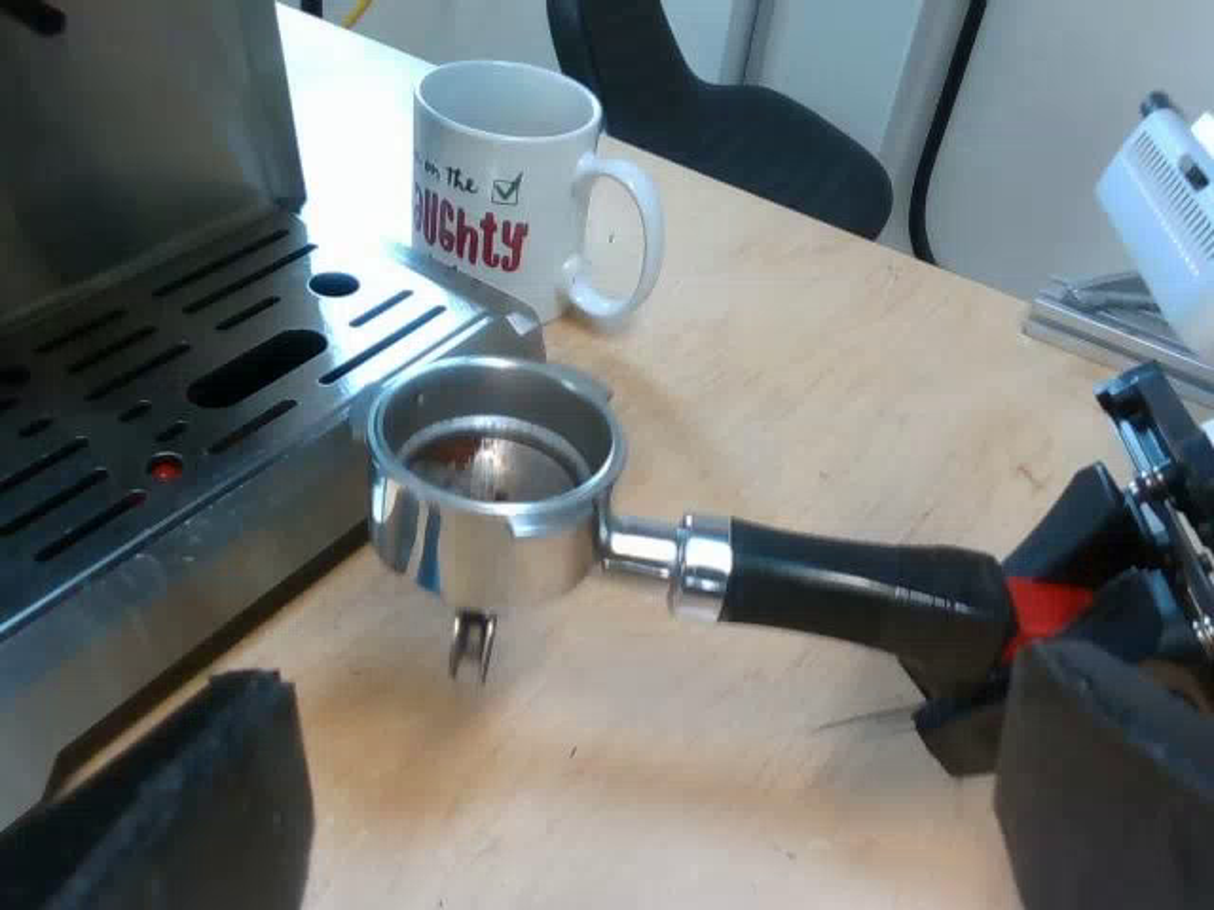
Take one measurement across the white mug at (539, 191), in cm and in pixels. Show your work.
Physical span ≈ 10.8 cm
Edges: (414, 191), (655, 191)
Span in pixels = 655 - 414 = 241 px
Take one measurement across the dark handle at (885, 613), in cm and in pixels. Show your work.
Physical span ≈ 6.9 cm
Edges: (726, 593), (1012, 630)
Span in pixels = √((1012 - 726)² + (630 - 593)²) = 288 px
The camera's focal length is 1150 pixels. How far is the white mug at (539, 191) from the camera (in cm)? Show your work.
Distance = focal length × physical span / span in pixels = 1150 × 10.8 / 241 = 51.5 cm
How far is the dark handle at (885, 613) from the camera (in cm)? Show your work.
Distance = focal length × physical span / span in pixels = 1150 × 6.9 / 288 = 27.6 cm
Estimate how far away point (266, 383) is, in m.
0.406
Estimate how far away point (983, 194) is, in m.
1.404
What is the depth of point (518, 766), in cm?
35.3
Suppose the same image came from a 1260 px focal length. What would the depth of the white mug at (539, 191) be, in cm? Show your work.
Distance = focal length × physical span / span in pixels = 1260 × 10.8 / 241 = 56.5 cm
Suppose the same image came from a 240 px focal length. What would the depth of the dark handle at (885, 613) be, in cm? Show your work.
Distance = focal length × physical span / span in pixels = 240 × 6.9 / 288 = 5.8 cm
